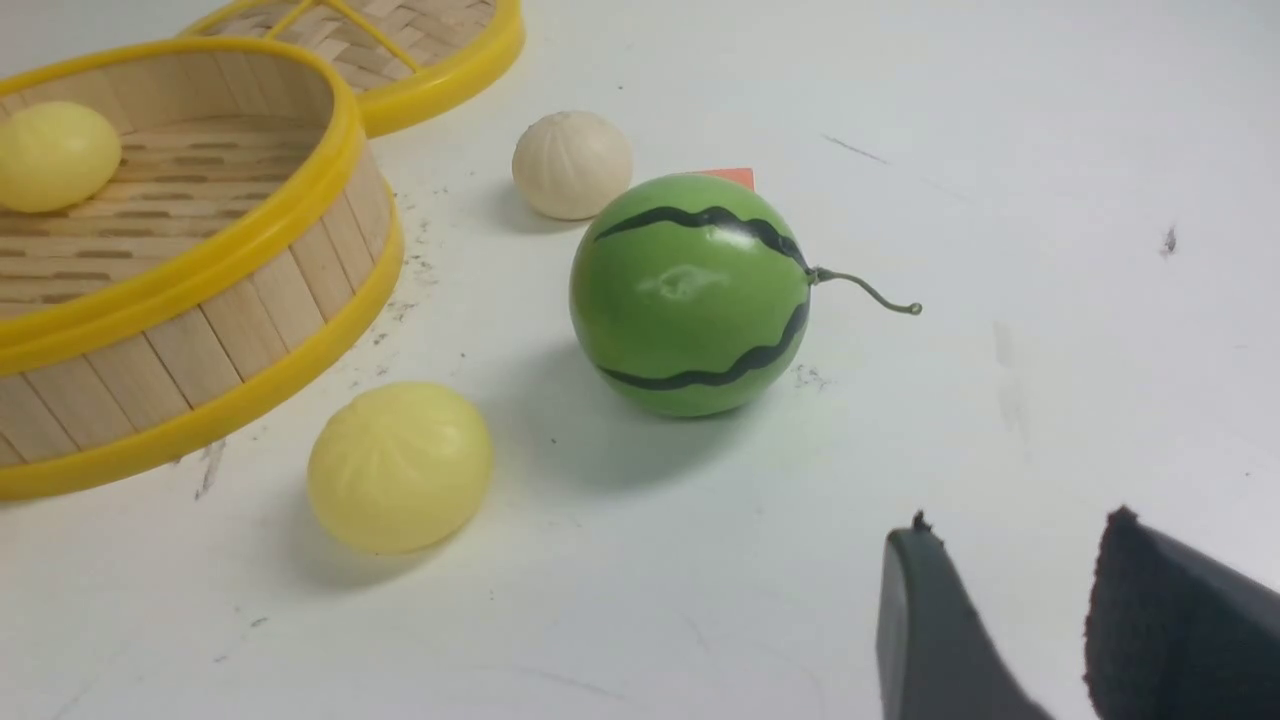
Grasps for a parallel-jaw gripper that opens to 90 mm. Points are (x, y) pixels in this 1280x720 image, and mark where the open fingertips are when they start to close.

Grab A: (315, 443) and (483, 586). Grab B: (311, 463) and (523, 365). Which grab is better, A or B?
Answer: A

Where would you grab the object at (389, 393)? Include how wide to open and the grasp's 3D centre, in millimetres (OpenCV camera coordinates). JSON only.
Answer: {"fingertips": [[291, 549], [526, 439]], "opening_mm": 77, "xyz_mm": [-76, 36, 283]}

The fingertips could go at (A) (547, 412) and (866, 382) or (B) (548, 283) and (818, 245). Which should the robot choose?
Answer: B

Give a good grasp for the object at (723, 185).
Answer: [[548, 303], [832, 292]]

